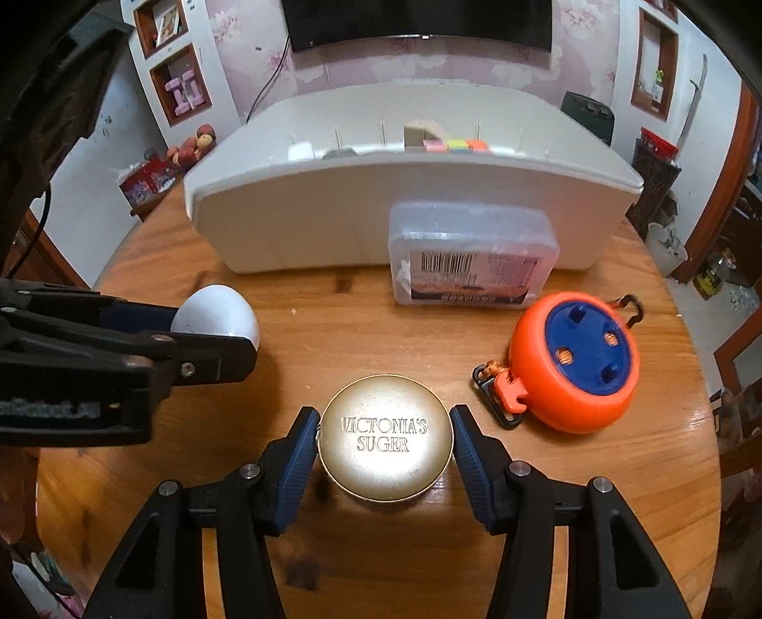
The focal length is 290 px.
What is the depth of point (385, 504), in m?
0.12
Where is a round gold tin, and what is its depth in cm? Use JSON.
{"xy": [385, 441], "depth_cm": 9.9}
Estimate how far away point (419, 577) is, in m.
0.10
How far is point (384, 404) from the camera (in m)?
0.11
